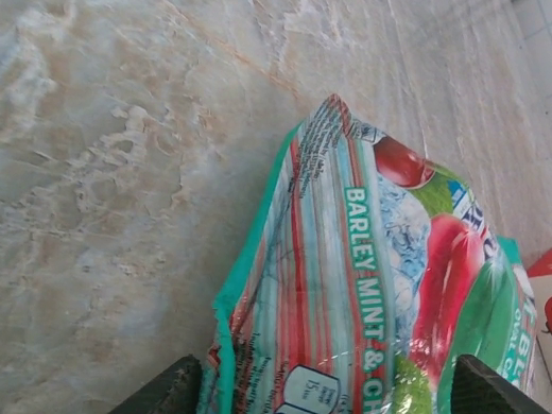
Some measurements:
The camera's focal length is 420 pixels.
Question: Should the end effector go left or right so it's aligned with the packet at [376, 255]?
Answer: Right

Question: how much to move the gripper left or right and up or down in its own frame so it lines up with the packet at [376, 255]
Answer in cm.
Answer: 1.2 cm right, then 2.1 cm up

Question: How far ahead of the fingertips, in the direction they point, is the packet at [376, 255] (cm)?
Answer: 2.0 cm

